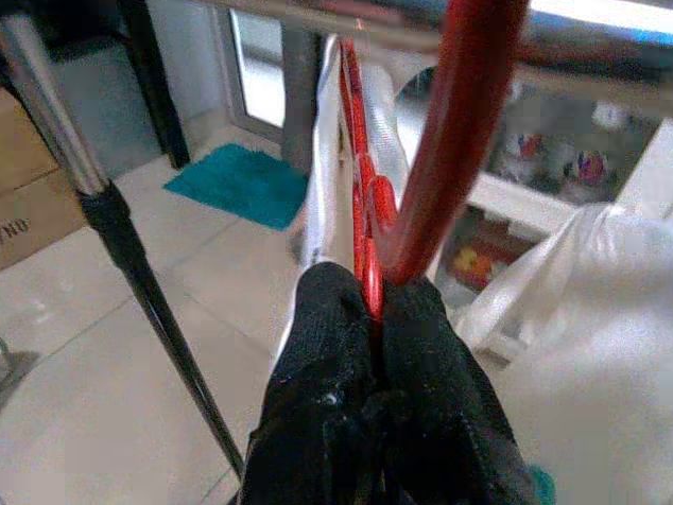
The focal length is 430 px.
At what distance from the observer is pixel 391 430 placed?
6.1 centimetres

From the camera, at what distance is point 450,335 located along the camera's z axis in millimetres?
70

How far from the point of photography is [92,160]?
0.309m

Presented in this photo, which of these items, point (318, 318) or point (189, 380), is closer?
point (318, 318)

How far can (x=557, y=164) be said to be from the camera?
0.734 m

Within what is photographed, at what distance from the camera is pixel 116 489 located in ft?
2.691

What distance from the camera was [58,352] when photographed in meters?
1.020

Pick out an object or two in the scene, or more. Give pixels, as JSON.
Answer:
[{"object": "red hanger", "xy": [448, 136]}]

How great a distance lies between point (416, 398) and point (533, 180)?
0.790 m

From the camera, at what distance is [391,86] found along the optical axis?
0.147 metres

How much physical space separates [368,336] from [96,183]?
0.314 metres

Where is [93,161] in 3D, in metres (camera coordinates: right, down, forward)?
(-0.179, -0.067, 0.311)

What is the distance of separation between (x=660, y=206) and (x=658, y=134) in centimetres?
9.8

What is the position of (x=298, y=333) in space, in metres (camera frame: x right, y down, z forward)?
(-0.006, 0.013, 0.071)

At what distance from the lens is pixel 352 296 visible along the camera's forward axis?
77 millimetres

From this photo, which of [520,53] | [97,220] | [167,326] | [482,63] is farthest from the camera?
[167,326]

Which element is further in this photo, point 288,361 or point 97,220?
point 97,220

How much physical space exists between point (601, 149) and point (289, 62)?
0.758 metres
